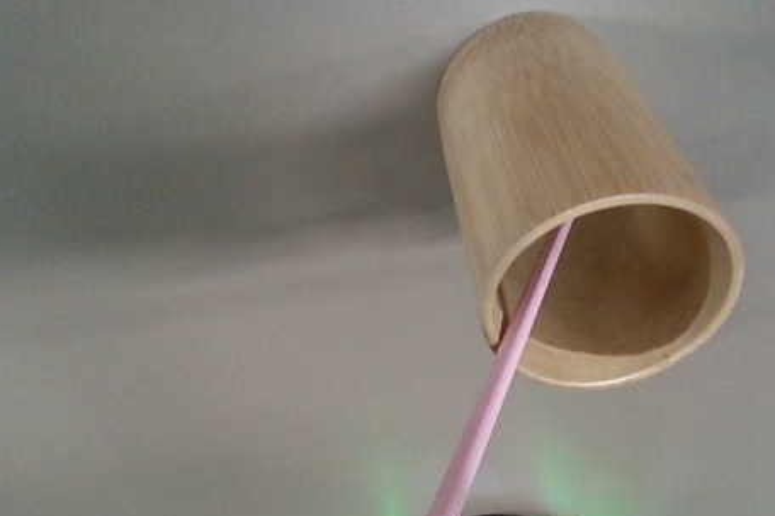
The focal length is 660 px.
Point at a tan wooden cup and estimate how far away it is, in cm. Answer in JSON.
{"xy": [568, 170], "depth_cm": 18.1}
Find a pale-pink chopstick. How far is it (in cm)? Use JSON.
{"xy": [486, 426], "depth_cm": 17.7}
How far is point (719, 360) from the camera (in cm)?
43.7
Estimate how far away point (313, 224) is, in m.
0.310
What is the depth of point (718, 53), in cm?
27.8
